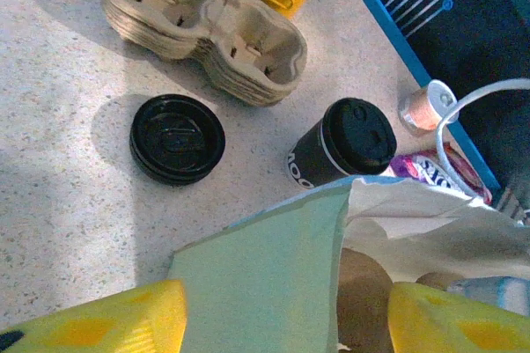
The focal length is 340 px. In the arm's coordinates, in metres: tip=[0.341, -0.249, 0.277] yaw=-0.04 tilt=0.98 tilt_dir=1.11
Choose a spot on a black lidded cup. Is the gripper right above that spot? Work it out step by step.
Black lidded cup: at (348, 143)
Going straight down, the gripper lands at: (135, 307)
Gap right in the image ≈ 0.150 m
Gap up in the image ≈ 0.148 m
Image right, in the arm's axes = (cos(yaw), sin(yaw)) = (cos(-0.04), sin(-0.04)) = (0.999, -0.040)
Image up, in the arm's axes = (-sin(yaw), cos(yaw)) = (0.040, 0.999)
Move = gap right * image right + gap up * image up = 0.150 * (0.999, -0.040) + 0.148 * (0.040, 0.999) = (0.156, 0.142) m
Goal = tip + move = (0.341, -0.249) + (0.156, 0.142) = (0.497, -0.107) m
Length of the move = sqrt(0.156^2 + 0.142^2) = 0.211 m
Lined up (within 0.02 m)? 0.211 >= 0.02, so no
